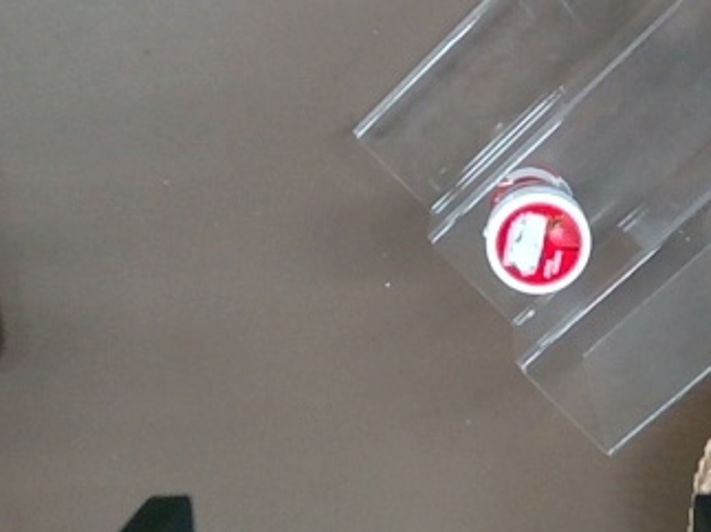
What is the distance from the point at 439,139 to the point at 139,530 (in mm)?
469

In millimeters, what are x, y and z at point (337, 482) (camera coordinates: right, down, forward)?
(-11, 159, 669)

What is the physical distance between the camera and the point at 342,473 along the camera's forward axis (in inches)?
26.23

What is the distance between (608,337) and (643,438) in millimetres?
137

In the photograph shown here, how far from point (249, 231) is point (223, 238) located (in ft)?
0.062

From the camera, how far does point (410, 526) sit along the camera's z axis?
0.672 metres

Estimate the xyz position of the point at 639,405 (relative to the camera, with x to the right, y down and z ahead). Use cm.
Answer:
(16.5, 8.3, 49.9)

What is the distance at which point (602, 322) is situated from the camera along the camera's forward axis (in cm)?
55.6

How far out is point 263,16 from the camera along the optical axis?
22.60 inches

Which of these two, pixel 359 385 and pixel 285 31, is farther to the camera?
pixel 359 385

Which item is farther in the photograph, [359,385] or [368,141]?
[359,385]

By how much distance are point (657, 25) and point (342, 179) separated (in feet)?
0.764

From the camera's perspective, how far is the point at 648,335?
0.507 m

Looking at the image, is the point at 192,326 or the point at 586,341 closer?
the point at 586,341

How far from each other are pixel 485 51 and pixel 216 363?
0.292m

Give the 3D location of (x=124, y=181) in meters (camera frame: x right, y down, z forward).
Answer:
(-0.153, -0.058, 0.623)

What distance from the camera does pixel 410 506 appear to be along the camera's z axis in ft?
2.187

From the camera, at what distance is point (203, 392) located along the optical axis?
663 mm

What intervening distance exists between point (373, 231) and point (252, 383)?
5.70 inches

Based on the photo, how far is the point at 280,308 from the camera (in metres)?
0.634

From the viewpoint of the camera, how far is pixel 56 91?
61.2 centimetres
